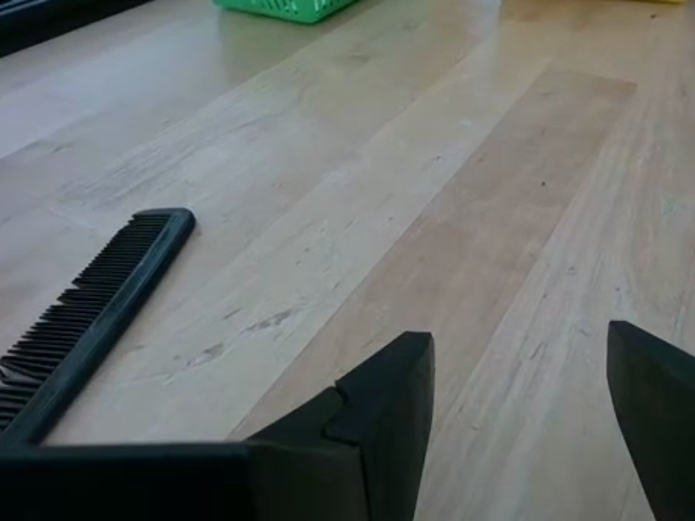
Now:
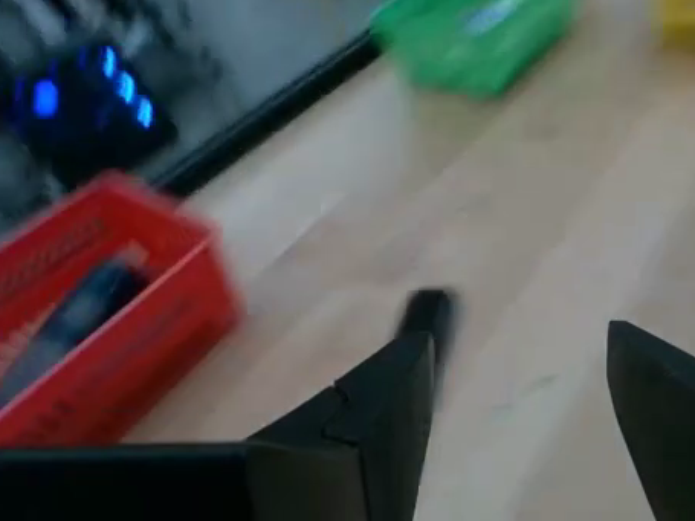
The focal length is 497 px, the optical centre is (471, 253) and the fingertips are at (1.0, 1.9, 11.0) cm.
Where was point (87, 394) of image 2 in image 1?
out of view
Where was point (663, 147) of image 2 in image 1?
[485, 77]
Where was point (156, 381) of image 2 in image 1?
out of view
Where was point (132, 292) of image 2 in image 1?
out of view
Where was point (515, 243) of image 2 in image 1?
[291, 164]
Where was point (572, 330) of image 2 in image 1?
[331, 259]
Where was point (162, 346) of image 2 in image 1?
out of view
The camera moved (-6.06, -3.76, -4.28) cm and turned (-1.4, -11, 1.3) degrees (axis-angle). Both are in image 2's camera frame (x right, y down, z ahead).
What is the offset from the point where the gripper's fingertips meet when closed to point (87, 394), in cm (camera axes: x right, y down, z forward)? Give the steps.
In image 1: out of view, so can't triangulate
Depth ≈ 20.0 cm
Right of the camera ≈ -15.7 cm
Down from the camera ≈ 5.8 cm
From the fingertips = (right, down, depth) - fingertips = (-15.7, 5.8, 20.0) - (1.0, 1.9, 11.0) = (-16.7, 3.9, 9.0) cm
If I closed now, would that point be between the fingertips? no
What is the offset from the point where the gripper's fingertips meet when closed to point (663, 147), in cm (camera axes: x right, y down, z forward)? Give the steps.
In image 1: (485, 77)
Lens distortion: small
Corrected for the turn = (485, 77) rotated by (1.4, 11, -1.3) degrees = (578, 57)
Shift in y = 57 - 147 = -90 px
Pixels from centre = 57 - 253 = -196 px
Depth = (focal length * move down - pixels from centre * move ahead) / shift = (497 * (-3.76) - (-196) * (-4.28)) / (-90) = (-1868.72 - 838.88) / (-90) = -2707.6 / (-90) = 30.1 cm
Right of the camera = (x - centre x) * depth / focal length = (663 - 471) * 30.1 / 497 = 11.6 cm
Down from the camera = (y - centre y) * depth / focal length = (147 - 253) * 30.1 / 497 = -6.4 cm
From the fingertips = (right, down, depth) - fingertips = (11.6, -6.4, 30.1) - (1.0, 1.9, 11.0) = (10.6, -8.3, 19.1) cm
If I closed now, would that point be between the fingertips? no
